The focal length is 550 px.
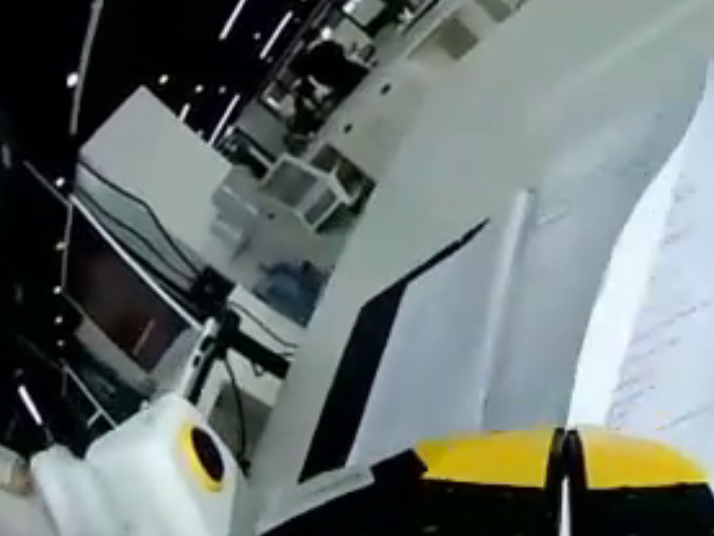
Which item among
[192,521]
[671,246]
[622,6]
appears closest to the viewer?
[192,521]

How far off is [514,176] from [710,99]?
0.22 m

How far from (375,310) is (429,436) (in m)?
0.27

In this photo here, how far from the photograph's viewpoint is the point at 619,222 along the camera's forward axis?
0.898ft

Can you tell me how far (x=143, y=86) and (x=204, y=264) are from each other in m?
1.95

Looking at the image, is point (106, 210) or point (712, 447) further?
point (106, 210)

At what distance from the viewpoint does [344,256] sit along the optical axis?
0.89 m

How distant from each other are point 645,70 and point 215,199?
396.6 centimetres

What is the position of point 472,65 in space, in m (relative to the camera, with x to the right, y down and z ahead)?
(0.212, -0.391, 0.985)

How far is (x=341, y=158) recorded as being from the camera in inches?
134.23

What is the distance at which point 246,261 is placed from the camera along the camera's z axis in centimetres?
440.7

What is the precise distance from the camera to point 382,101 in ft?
8.95

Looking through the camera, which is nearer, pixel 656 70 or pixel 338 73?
pixel 656 70

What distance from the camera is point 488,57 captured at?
0.91m

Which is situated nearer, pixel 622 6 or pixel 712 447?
pixel 712 447

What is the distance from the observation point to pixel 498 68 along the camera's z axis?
78.5 cm

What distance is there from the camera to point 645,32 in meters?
0.41

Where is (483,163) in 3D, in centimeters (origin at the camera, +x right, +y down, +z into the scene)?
(13.7, -11.4, 57.5)

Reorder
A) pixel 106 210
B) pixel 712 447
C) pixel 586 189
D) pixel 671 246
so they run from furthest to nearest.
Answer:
pixel 106 210
pixel 586 189
pixel 671 246
pixel 712 447

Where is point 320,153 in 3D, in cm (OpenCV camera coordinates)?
(-25.0, -72.0, 347.5)

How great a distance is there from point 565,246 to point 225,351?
0.58 metres

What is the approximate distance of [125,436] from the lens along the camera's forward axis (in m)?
0.19

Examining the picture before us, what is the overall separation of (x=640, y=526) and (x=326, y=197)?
340.4 cm
